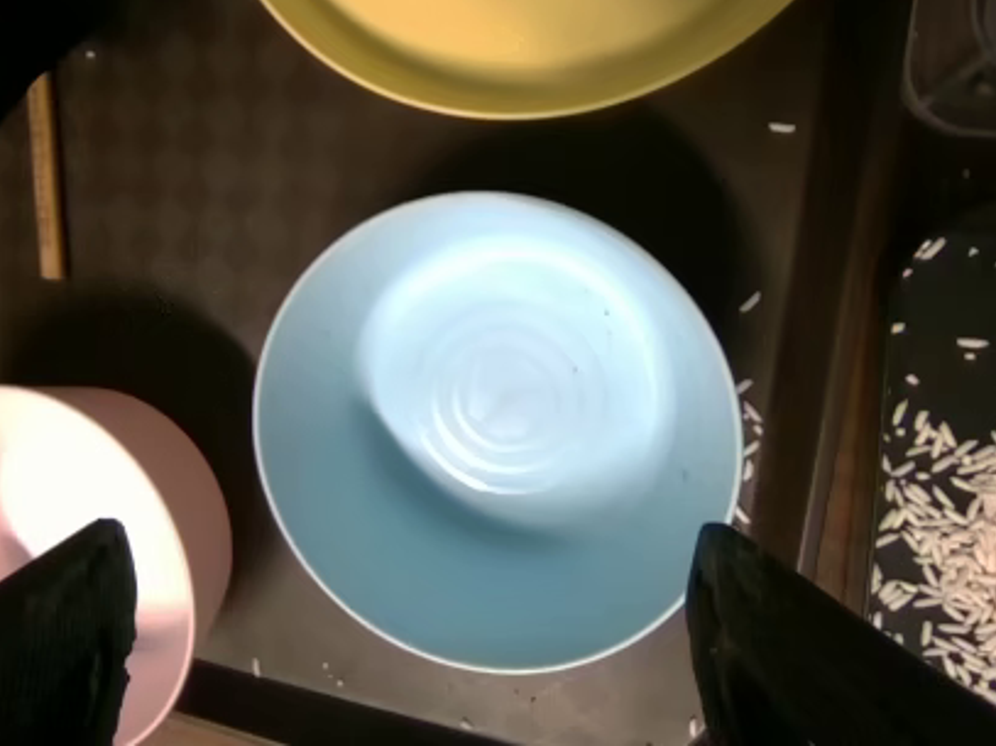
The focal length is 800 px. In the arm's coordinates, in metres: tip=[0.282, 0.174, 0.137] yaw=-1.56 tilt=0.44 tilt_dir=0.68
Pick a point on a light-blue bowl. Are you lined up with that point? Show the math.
Light-blue bowl: at (498, 414)
Going straight down, the gripper lands at: (541, 378)
Error right in the image ≈ -0.013 m
Error up in the image ≈ -0.012 m
Image right, in the arm's axes = (cos(yaw), sin(yaw)) = (cos(-1.56), sin(-1.56)) = (0.011, -1.000)
Image up, in the arm's axes = (-sin(yaw), cos(yaw)) = (1.000, 0.011)
Move = error right × image right + error up × image up = -0.013 × (0.011, -1.000) + (-0.012) × (1.000, 0.011) = (-0.012, 0.013) m
Goal = tip + move = (0.282, 0.174) + (-0.012, 0.013) = (0.270, 0.187) m
Length of the move = √((-0.012)² + 0.013²) = 0.018 m
Lined up (within 0.02 m)? 0.018 < 0.02, so yes
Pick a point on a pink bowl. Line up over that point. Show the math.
Pink bowl: at (20, 463)
Going straight down, the gripper lands at: (541, 378)
Error right in the image ≈ -0.187 m
Error up in the image ≈ -0.042 m
Image right, in the arm's axes = (cos(yaw), sin(yaw)) = (cos(-1.56), sin(-1.56)) = (0.011, -1.000)
Image up, in the arm's axes = (-sin(yaw), cos(yaw)) = (1.000, 0.011)
Move = error right × image right + error up × image up = -0.187 × (0.011, -1.000) + (-0.042) × (1.000, 0.011) = (-0.044, 0.187) m
Goal = tip + move = (0.282, 0.174) + (-0.044, 0.187) = (0.238, 0.361) m
Length of the move = √((-0.044)² + 0.187²) = 0.192 m
Lined up to begin with (within 0.02 m)? 0.192 ≥ 0.02, so no
